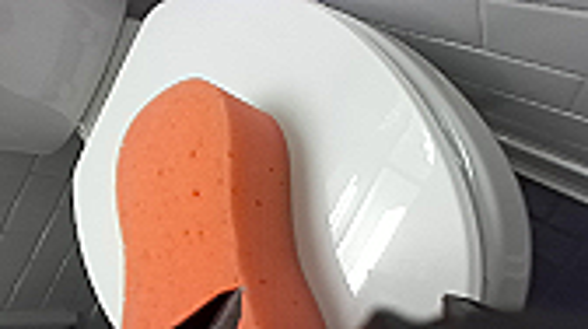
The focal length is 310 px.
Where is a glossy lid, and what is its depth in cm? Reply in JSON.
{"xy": [369, 131], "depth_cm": 19.3}
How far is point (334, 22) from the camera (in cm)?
22.3
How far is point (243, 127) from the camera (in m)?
0.188
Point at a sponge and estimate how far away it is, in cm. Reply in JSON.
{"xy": [201, 218], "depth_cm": 17.0}
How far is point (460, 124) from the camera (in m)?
0.194
